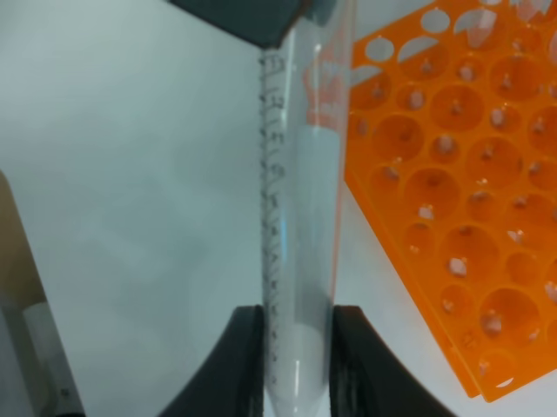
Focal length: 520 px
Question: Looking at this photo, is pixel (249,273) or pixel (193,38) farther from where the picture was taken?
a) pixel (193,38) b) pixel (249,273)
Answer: a) pixel (193,38)

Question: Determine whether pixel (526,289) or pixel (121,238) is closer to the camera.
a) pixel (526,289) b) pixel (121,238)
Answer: a) pixel (526,289)

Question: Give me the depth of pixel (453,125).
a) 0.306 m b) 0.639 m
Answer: a) 0.306 m

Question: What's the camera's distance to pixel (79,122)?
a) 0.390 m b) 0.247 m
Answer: a) 0.390 m

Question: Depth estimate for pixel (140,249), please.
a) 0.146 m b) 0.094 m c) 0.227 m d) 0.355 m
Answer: d) 0.355 m

